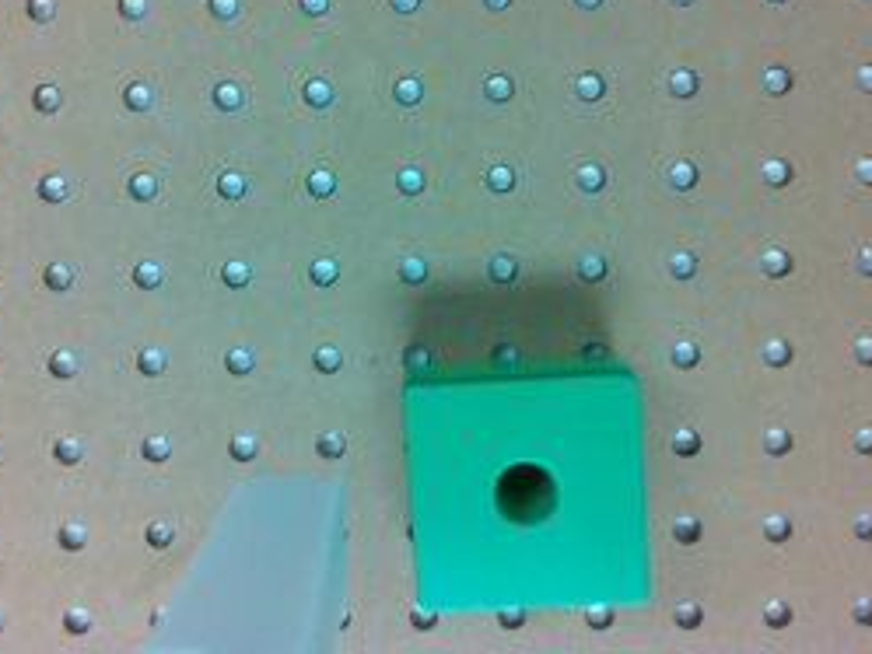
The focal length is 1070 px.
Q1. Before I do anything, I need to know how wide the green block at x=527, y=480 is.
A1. I'd estimate 5.9 cm.

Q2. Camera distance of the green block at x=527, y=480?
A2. Somewhere near 29.3 cm.

